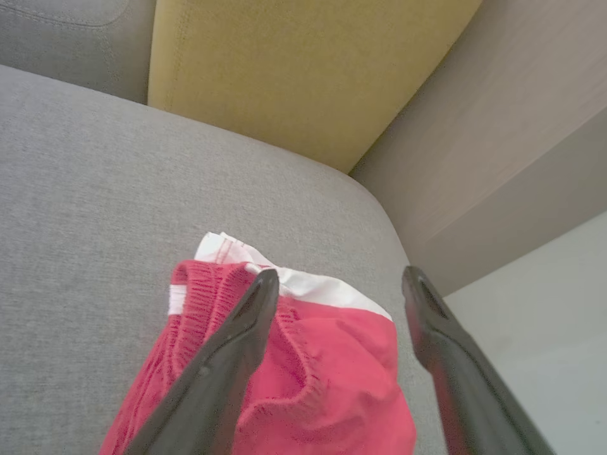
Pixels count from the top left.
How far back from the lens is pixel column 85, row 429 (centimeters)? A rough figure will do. It's about 14 centimeters away.
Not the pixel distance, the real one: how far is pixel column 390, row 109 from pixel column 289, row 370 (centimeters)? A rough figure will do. Roughly 37 centimeters in a straight line.
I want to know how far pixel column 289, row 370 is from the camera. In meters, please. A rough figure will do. About 0.16 meters from the camera.
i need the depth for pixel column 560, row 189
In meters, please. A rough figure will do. Depth: 0.34 meters.
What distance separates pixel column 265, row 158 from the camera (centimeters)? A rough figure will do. Around 34 centimeters.
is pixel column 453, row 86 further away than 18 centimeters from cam Yes
